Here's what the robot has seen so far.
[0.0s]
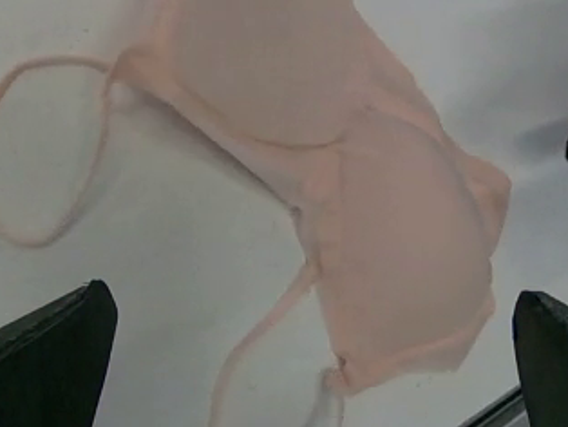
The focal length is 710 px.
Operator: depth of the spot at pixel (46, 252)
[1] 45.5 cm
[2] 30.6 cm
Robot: 2
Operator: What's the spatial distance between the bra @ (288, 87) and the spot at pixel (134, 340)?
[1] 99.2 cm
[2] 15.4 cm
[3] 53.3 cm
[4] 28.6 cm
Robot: 2
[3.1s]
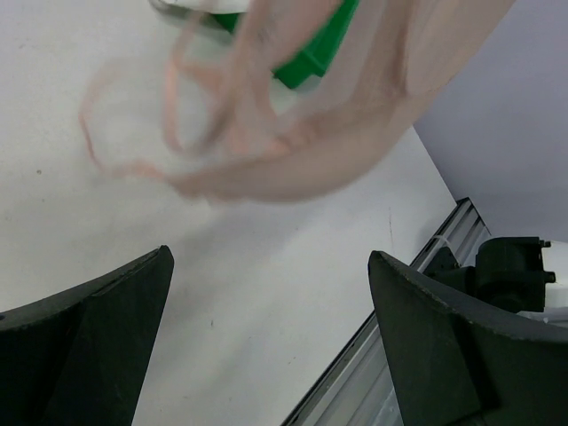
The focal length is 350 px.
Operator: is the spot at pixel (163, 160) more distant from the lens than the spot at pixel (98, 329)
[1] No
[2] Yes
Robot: 2
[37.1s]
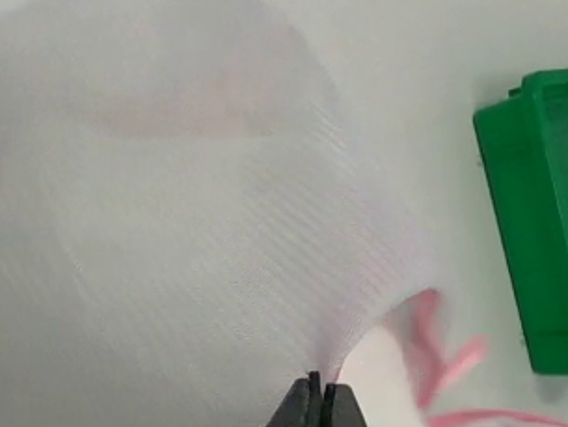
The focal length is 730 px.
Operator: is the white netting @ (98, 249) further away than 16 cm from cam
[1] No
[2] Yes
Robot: 2
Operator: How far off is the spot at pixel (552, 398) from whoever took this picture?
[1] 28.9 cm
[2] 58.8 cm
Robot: 2
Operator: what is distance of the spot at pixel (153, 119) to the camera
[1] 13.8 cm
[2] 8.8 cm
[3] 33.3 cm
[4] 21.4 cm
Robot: 3
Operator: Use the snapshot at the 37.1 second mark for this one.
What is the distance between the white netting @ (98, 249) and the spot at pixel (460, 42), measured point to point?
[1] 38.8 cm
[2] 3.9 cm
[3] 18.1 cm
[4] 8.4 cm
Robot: 1
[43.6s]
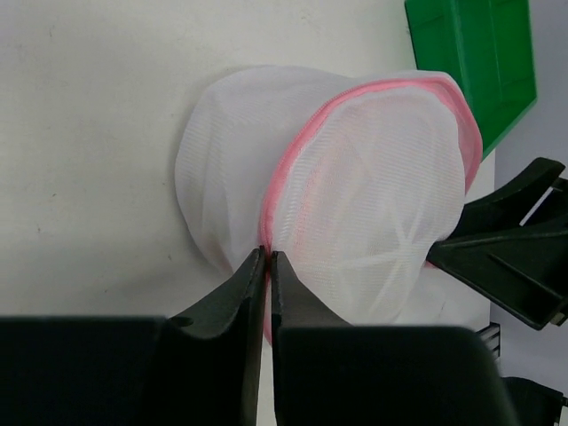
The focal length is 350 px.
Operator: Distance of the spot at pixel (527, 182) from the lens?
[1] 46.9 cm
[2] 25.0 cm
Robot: 2
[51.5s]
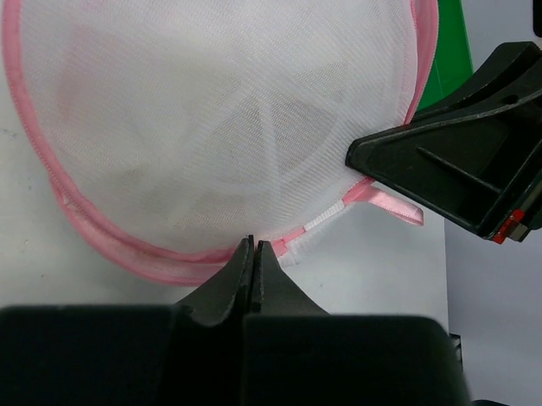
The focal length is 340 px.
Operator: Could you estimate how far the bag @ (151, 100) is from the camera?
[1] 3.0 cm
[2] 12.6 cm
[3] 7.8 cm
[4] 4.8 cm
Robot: 2
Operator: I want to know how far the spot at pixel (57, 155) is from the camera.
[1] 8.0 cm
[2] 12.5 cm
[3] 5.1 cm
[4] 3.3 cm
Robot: 2
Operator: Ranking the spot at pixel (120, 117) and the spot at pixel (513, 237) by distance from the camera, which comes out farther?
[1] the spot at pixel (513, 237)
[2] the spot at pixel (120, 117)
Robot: 1
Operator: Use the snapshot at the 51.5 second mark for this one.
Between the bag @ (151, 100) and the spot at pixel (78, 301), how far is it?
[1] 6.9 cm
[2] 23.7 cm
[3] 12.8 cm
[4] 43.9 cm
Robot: 3
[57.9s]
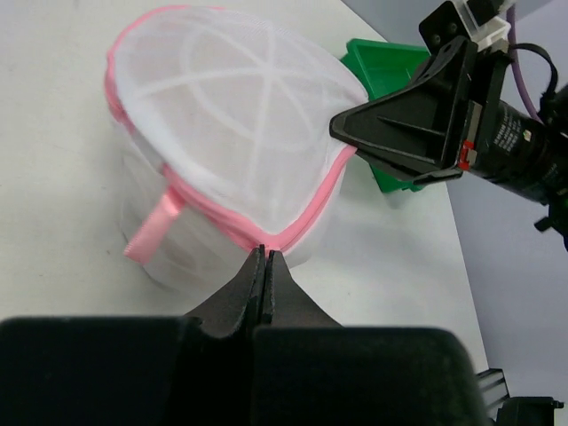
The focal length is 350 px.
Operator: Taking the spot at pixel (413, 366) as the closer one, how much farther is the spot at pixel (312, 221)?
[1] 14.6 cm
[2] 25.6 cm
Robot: 1
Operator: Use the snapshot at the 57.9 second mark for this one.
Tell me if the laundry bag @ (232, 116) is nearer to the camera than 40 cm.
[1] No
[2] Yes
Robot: 2
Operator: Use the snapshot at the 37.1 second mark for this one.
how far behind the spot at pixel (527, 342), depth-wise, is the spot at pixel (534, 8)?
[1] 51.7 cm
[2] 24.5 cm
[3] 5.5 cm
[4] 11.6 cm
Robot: 4
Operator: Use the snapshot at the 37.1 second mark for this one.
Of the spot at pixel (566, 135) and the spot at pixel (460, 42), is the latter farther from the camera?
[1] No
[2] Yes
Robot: 1
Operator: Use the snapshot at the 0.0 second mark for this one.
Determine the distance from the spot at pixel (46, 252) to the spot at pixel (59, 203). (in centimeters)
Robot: 2.2 cm
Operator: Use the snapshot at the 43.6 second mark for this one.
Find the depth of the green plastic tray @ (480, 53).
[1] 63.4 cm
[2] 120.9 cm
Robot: 1
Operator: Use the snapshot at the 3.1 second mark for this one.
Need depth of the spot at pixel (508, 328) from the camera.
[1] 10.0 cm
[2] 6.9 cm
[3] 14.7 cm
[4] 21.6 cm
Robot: 2
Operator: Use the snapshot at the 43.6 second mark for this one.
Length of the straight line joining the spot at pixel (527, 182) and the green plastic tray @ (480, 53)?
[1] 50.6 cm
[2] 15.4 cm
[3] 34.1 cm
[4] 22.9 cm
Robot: 1
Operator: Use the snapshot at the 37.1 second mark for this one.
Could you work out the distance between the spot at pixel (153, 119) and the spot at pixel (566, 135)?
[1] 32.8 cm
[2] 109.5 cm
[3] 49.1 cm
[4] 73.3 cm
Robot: 3
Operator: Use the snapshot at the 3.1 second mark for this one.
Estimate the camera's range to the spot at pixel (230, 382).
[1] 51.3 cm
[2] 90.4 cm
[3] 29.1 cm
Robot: 3
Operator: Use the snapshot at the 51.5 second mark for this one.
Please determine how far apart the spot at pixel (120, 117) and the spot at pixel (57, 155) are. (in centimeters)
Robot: 2.8 cm
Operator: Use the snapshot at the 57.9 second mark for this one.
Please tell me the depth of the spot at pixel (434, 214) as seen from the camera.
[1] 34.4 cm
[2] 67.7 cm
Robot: 2
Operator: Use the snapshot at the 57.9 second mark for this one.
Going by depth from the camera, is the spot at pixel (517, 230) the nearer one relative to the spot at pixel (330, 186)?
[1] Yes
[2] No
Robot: 2
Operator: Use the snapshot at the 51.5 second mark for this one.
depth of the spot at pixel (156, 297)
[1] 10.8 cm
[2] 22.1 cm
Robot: 2
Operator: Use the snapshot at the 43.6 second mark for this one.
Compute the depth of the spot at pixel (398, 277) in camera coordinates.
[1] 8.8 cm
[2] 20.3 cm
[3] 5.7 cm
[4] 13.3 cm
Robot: 2
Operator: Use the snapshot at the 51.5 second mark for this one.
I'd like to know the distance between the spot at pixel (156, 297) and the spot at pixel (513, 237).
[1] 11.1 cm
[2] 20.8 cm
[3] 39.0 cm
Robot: 2
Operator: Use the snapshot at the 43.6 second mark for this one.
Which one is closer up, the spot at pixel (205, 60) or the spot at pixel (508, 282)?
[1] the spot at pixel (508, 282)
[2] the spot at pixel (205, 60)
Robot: 1
